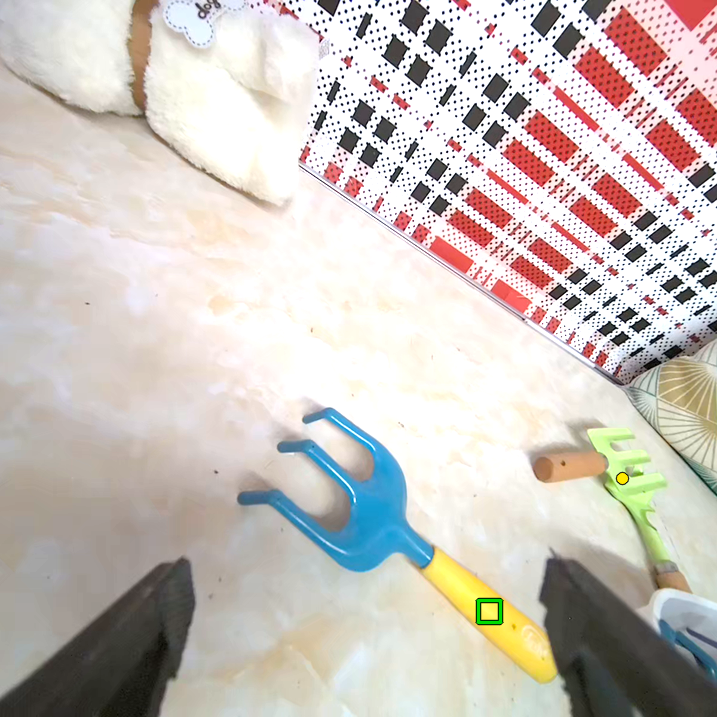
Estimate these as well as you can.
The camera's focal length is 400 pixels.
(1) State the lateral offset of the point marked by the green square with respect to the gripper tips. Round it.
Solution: Something like 3 inches right.
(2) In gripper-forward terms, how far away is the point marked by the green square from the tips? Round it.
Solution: Looks like 3 inches.
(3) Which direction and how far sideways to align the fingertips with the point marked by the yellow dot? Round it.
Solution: That's 10 inches right.
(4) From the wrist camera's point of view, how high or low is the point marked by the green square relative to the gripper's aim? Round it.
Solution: Jog 6 inches down.
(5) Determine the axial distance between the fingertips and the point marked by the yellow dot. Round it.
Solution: Roughly 10 inches ahead of the tips.
